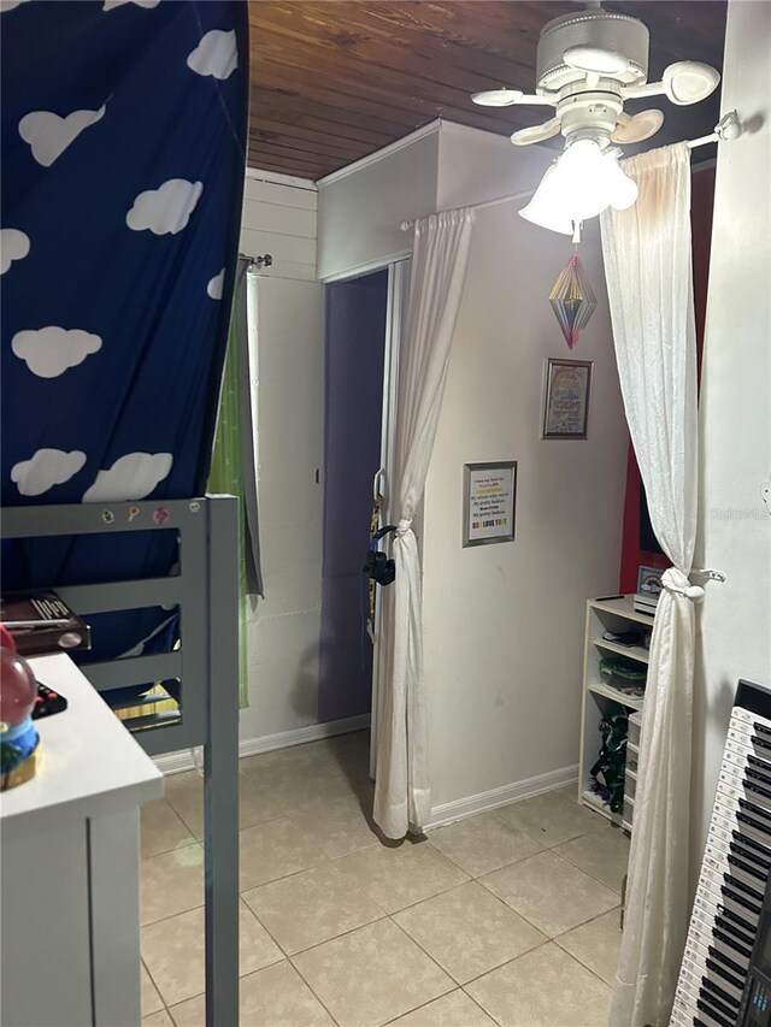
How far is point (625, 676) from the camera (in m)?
3.039
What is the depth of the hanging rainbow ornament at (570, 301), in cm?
217.4
